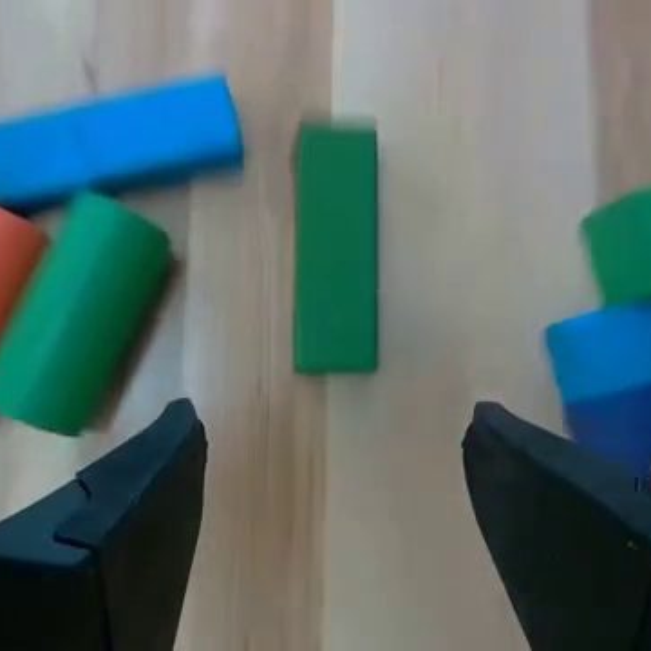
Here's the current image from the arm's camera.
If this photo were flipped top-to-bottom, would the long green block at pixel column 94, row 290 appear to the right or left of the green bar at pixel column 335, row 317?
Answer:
left
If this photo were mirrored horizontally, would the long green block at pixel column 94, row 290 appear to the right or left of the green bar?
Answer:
right
